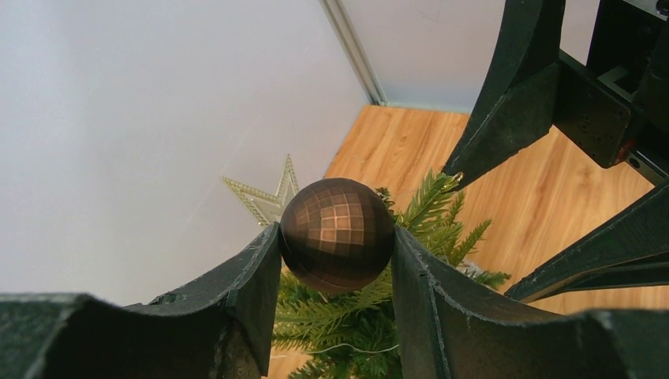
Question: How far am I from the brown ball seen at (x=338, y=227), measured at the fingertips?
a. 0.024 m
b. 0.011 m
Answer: a

